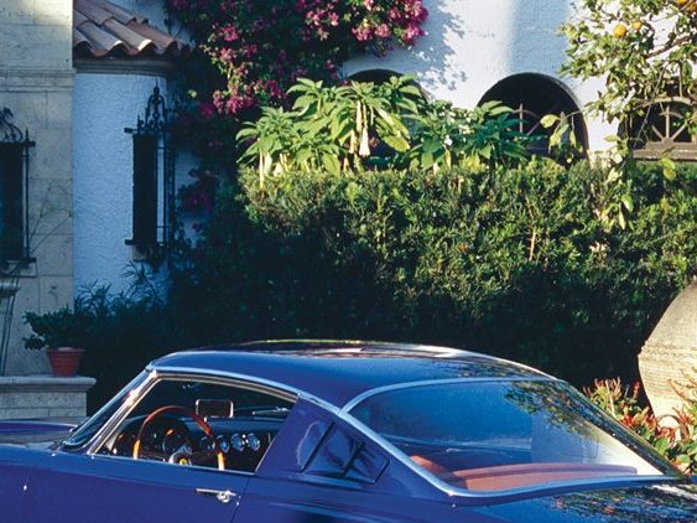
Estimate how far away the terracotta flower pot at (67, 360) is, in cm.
1572.7
